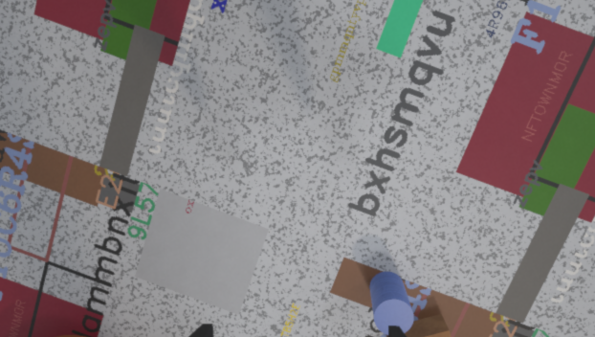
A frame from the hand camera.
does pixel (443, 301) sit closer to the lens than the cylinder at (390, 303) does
no
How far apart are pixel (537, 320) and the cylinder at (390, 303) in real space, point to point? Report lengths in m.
0.112 metres
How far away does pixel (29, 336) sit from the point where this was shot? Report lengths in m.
0.293 metres
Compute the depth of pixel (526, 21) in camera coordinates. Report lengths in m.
0.223 metres
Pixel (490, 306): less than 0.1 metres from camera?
no
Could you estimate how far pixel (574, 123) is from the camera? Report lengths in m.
0.227 metres
